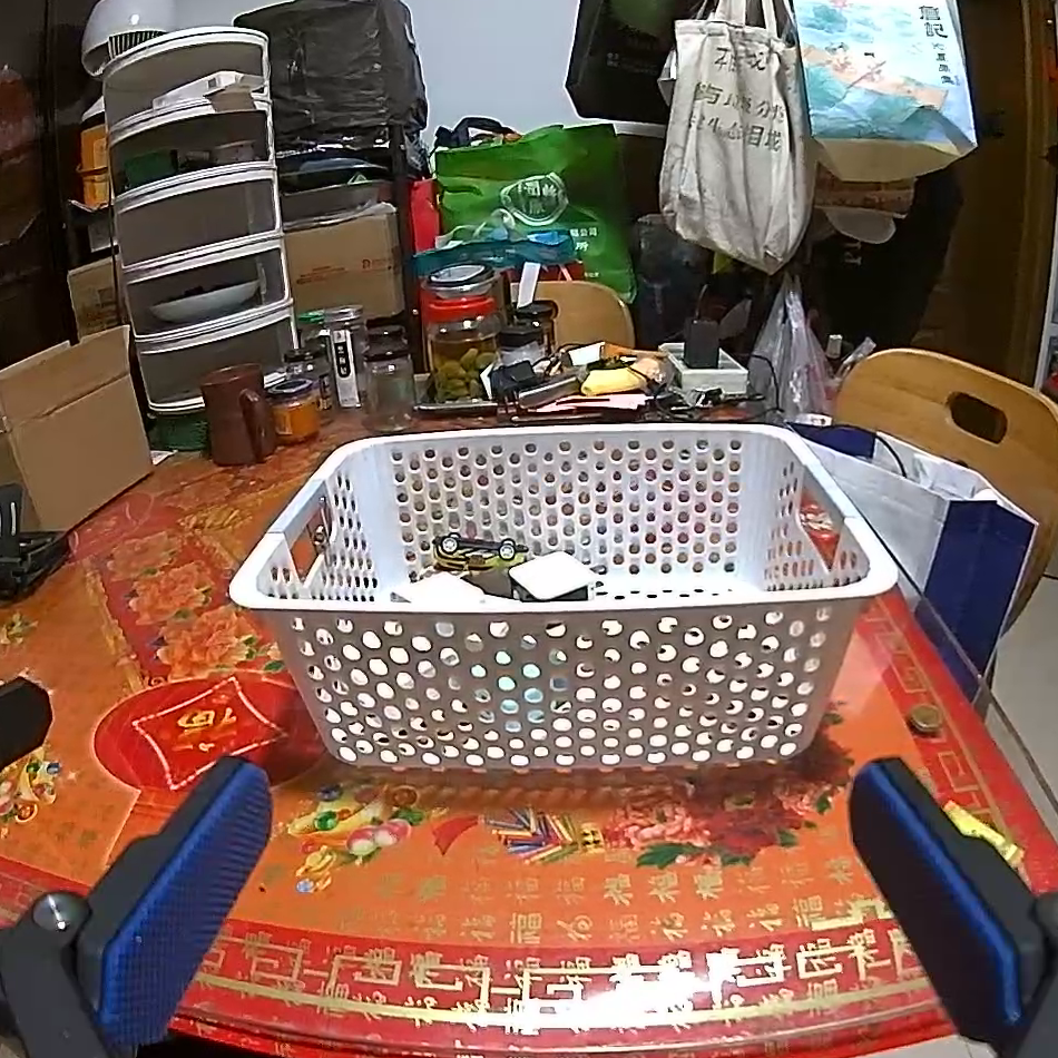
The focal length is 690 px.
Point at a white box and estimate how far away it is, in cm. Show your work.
Location: (552, 577)
Edge pixels: (512, 581), (594, 572)
Apparent span = sqrt((594 - 512)**2 + (581 - 572)**2) = 82 px
Real span ~ 5.5 cm
Depth = focal length * real span / apparent span = 690 * 5.5 / 82 = 46.3 cm
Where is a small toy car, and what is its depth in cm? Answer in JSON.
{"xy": [474, 555], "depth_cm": 46.3}
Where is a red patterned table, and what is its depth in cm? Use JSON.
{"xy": [681, 889], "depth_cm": 29.2}
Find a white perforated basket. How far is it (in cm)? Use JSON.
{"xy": [569, 688], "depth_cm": 30.2}
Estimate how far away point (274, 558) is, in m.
0.33
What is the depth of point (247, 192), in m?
0.74
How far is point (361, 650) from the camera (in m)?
0.29
